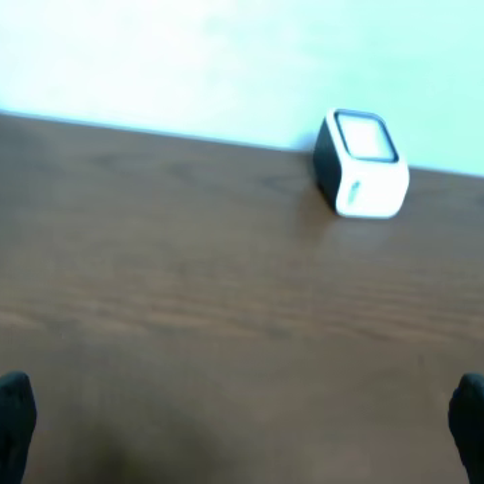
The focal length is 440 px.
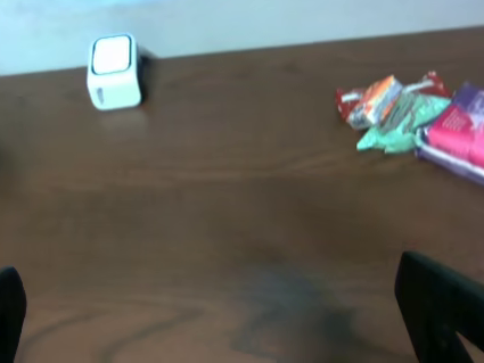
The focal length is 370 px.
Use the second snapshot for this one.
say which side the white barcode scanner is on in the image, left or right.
left
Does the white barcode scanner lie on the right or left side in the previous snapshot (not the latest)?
right
